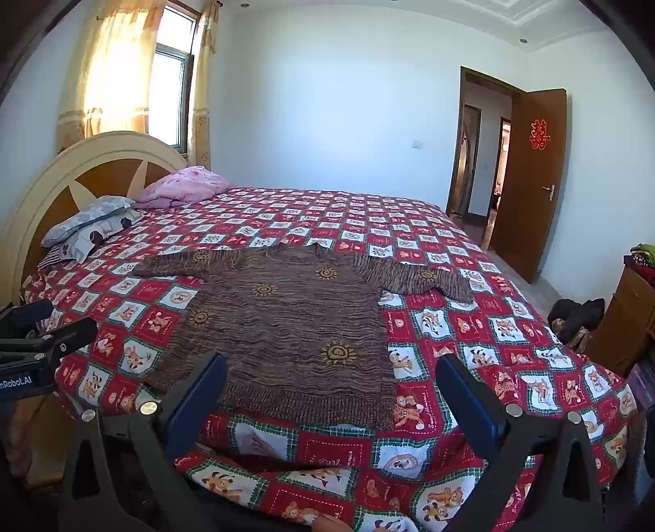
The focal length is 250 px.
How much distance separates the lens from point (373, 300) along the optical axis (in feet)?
1.576

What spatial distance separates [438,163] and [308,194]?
1.528 m

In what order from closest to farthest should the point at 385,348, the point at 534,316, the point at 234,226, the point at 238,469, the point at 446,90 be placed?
1. the point at 238,469
2. the point at 385,348
3. the point at 534,316
4. the point at 234,226
5. the point at 446,90

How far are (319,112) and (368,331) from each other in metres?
2.325

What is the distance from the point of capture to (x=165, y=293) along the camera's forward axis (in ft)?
1.535

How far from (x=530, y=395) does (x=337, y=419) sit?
29.5 centimetres

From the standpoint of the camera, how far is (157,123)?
1216mm

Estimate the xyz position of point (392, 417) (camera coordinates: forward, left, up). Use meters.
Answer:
(0.262, -0.074, -0.164)

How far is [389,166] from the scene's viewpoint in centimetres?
220.1

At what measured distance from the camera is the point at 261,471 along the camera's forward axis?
23.8cm

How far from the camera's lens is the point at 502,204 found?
2.330m

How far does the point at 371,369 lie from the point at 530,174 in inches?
103.88

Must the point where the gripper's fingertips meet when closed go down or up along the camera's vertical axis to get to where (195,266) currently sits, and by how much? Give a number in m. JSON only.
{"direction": "up", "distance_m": 0.073}

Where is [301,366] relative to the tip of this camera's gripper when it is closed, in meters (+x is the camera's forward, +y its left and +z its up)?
(0.217, 0.044, -0.088)

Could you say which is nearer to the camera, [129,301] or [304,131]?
[129,301]

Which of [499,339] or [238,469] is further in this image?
[499,339]

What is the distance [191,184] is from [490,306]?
59.72 inches

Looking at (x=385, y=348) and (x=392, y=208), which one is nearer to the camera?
(x=385, y=348)

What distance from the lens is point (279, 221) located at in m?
0.950

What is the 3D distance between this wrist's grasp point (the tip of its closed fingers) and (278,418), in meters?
0.201

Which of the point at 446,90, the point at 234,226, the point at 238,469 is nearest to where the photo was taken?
the point at 238,469

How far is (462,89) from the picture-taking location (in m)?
1.697

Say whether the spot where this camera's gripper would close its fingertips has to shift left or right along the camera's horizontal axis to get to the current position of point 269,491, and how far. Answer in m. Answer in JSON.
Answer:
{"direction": "left", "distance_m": 0.065}

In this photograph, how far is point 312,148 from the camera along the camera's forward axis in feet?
7.140

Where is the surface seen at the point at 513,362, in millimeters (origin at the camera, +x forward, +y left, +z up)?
(349, -333, -150)

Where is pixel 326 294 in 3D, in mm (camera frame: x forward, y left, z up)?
(502, 9, -28)

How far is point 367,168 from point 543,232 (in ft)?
5.950
